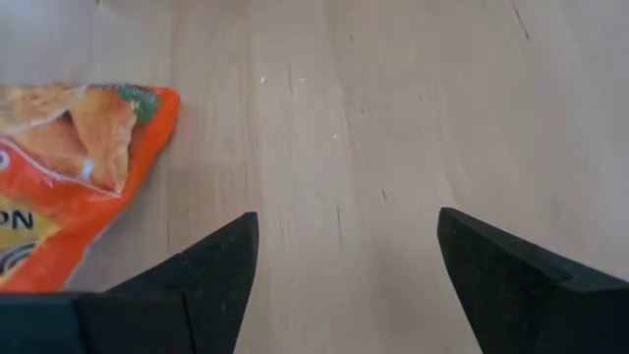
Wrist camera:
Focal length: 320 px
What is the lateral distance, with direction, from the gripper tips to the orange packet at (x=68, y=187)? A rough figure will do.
Left 11 cm
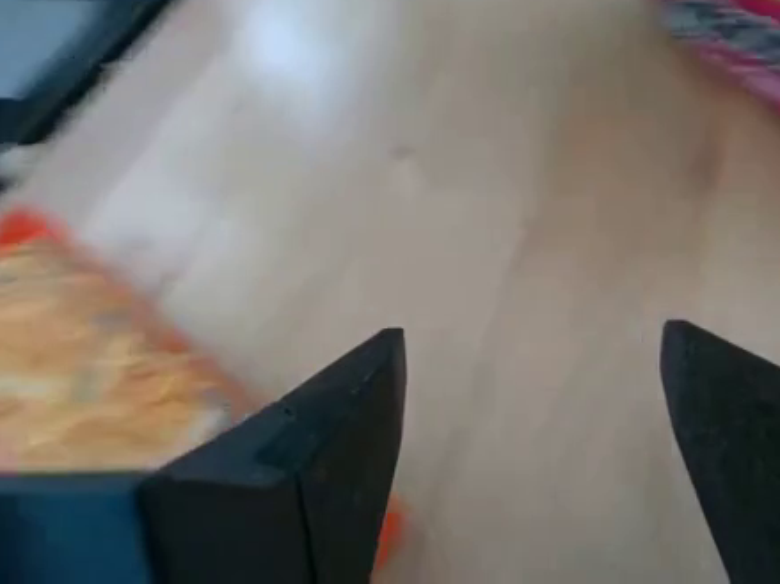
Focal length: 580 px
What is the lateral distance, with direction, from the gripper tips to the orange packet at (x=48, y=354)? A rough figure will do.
Left 10 cm
